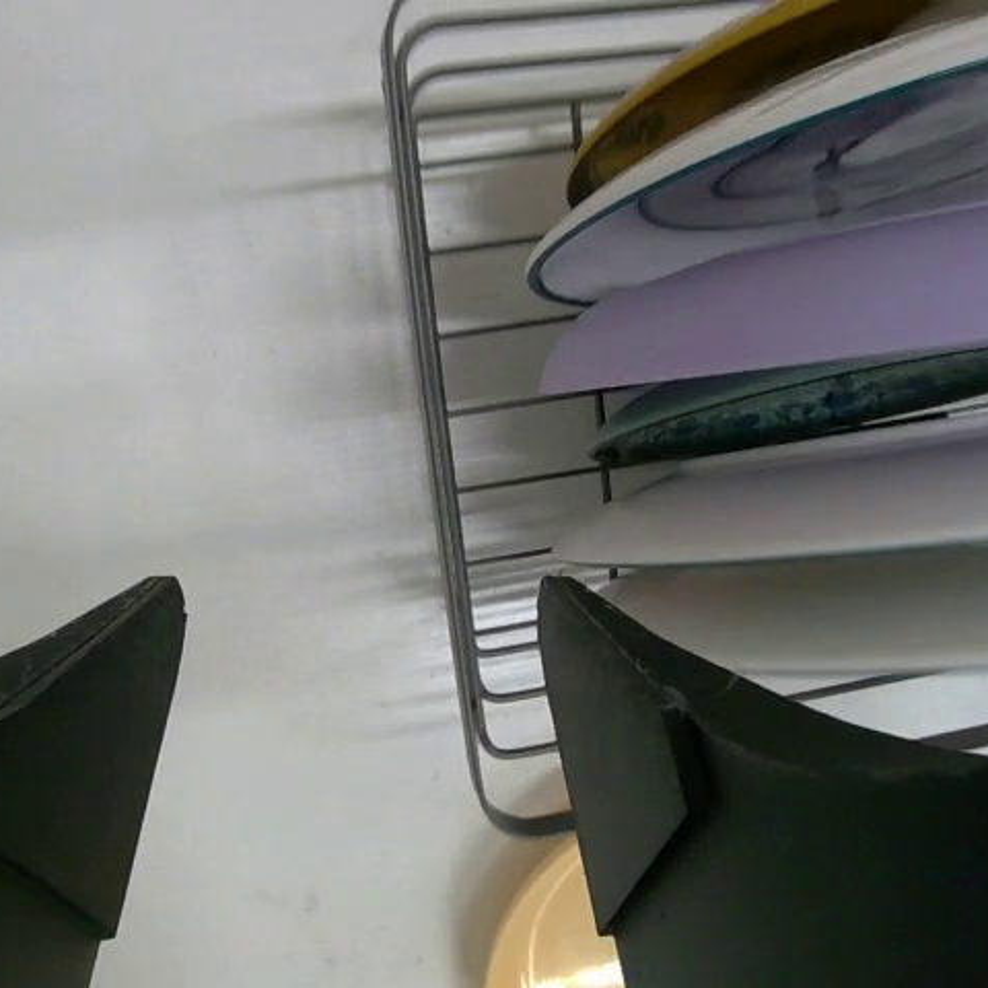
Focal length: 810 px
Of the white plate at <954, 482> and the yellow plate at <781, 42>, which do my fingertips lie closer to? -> The white plate.
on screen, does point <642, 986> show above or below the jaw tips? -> Below.
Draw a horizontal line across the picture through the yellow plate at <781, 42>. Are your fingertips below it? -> Yes.
